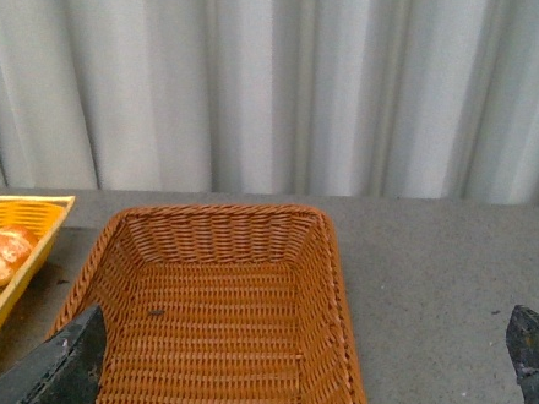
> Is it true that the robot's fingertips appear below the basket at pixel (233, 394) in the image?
no
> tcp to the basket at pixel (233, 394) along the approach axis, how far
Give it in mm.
195 mm
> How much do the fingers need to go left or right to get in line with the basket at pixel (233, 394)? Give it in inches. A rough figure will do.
left: 1 in
